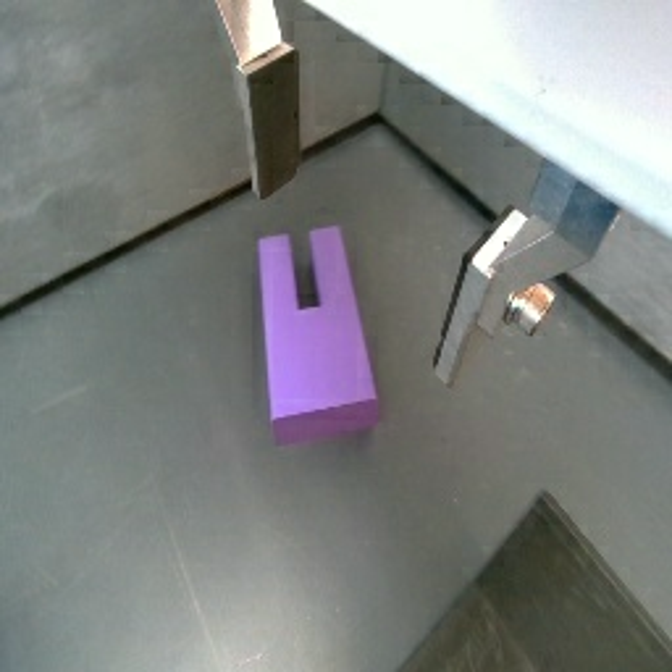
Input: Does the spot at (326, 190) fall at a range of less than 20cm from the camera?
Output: no
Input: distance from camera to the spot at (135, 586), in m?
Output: around 0.178m
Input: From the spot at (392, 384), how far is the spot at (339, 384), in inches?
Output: around 1.5in
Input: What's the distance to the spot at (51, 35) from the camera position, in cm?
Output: around 25.1cm
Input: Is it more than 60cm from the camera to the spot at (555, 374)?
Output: no
